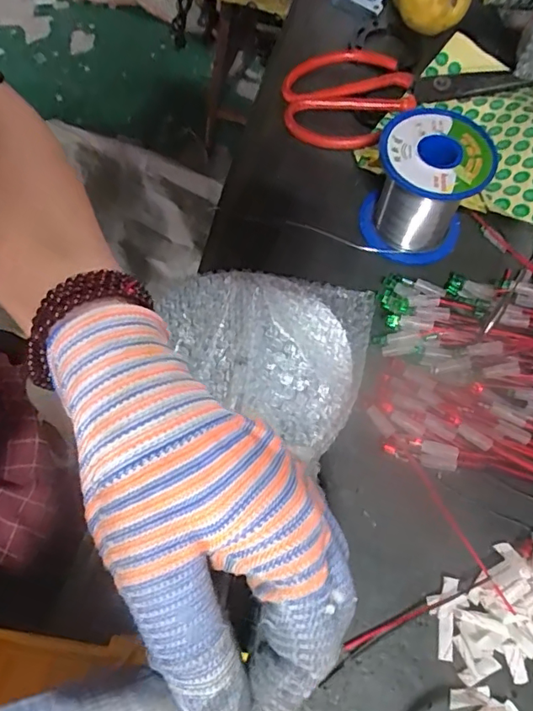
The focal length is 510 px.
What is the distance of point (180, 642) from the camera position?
14.1cm

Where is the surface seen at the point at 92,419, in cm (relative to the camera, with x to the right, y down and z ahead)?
(-5.3, 2.0, 15.7)

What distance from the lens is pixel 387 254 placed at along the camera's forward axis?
32.3cm

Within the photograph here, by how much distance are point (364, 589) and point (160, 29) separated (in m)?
1.864

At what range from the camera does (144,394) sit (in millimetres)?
160

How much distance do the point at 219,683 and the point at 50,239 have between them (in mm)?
167

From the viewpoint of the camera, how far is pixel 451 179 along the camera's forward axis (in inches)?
10.74

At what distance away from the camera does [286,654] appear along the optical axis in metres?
0.150

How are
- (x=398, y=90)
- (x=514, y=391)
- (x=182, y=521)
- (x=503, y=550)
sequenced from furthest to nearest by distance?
(x=398, y=90)
(x=514, y=391)
(x=503, y=550)
(x=182, y=521)

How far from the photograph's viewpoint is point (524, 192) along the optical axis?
0.306 meters

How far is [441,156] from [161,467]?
0.762ft

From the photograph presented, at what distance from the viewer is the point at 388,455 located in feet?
0.872

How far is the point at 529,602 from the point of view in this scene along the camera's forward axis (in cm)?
23.5

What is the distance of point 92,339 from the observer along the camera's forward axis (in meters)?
0.170

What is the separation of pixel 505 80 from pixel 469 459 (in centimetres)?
28.2

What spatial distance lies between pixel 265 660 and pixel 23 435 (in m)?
0.223

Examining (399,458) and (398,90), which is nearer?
(399,458)

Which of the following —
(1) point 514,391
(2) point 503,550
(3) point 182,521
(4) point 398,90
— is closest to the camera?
(3) point 182,521

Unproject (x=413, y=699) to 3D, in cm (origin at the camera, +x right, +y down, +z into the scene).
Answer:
(6.7, 15.6, 22.4)

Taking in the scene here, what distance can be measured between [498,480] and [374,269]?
0.144 meters

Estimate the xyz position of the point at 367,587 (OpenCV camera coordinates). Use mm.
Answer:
(50, 114, 244)

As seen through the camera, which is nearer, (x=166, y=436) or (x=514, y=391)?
(x=166, y=436)

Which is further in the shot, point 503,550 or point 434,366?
point 434,366
